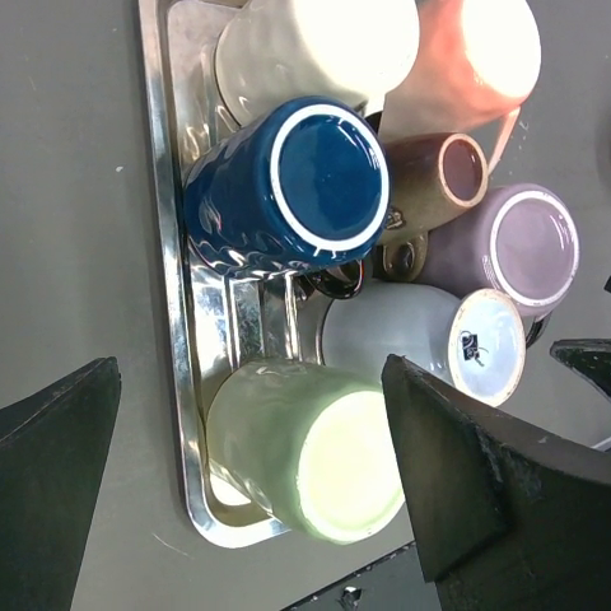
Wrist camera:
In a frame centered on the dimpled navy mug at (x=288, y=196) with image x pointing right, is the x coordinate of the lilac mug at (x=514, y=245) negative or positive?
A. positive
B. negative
A. positive
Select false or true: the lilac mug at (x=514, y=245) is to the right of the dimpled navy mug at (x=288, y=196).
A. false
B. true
B. true
